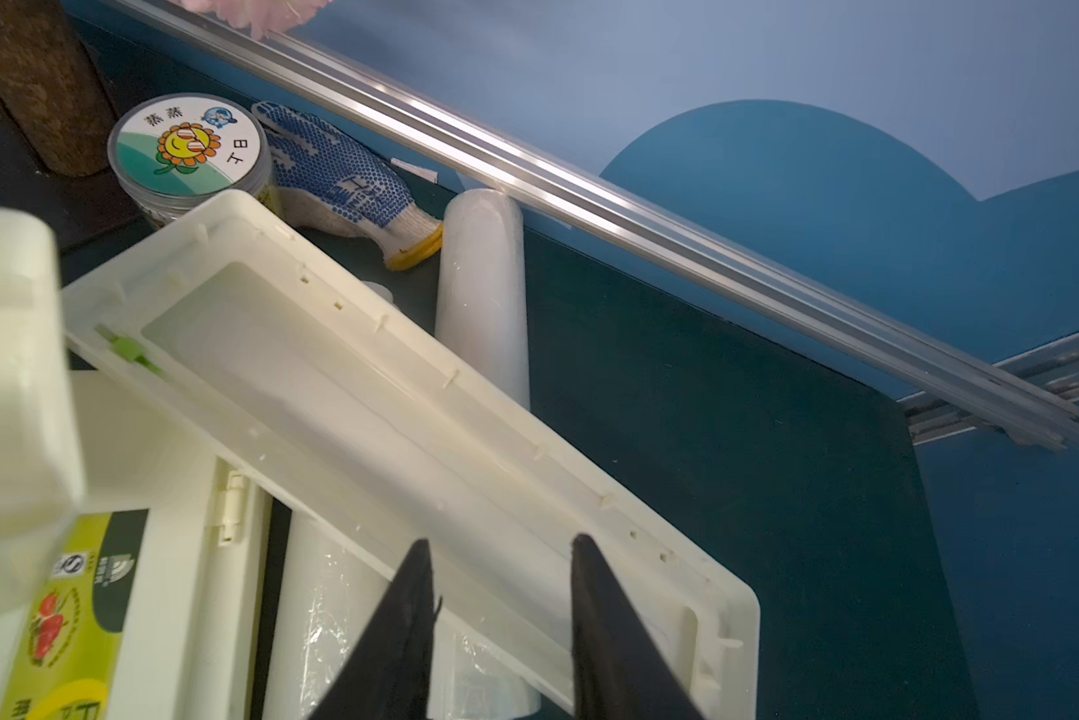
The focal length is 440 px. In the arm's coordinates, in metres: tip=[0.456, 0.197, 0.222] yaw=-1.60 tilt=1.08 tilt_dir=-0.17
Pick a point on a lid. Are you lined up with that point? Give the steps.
Lid: pixel (237, 327)
Spot straight below the gripper: (404, 618)
Gap right in the image ~ -0.102 m
Gap up in the image ~ 0.102 m
Image right, in the arm's axes = (cos(yaw), sin(yaw)) = (cos(-1.60), sin(-1.60)) = (-0.029, -1.000)
Image up, in the arm's axes = (-sin(yaw), cos(yaw)) = (1.000, -0.029)
Move = gap right * image right + gap up * image up = -0.102 * (-0.029, -1.000) + 0.102 * (1.000, -0.029) = (0.105, 0.099) m
New position = tip + move = (0.456, 0.197) + (0.105, 0.099) = (0.561, 0.296) m
Distance to move = sqrt(0.105**2 + 0.099**2) = 0.144 m
Lined up (within 0.02 m)? 0.144 >= 0.02, so no
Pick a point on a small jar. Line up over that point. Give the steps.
Small jar: pixel (188, 150)
Spot straight below the gripper: (404, 618)
Gap right in the image ~ -0.166 m
Gap up in the image ~ 0.217 m
Image right, in the arm's axes = (cos(yaw), sin(yaw)) = (cos(-1.60), sin(-1.60)) = (-0.029, -1.000)
Image up, in the arm's axes = (-sin(yaw), cos(yaw)) = (1.000, -0.029)
Move = gap right * image right + gap up * image up = -0.166 * (-0.029, -1.000) + 0.217 * (1.000, -0.029) = (0.222, 0.160) m
New position = tip + move = (0.456, 0.197) + (0.222, 0.160) = (0.678, 0.357) m
Distance to move = sqrt(0.222**2 + 0.160**2) = 0.274 m
Lined up already (within 0.02 m)? 0.274 >= 0.02, so no
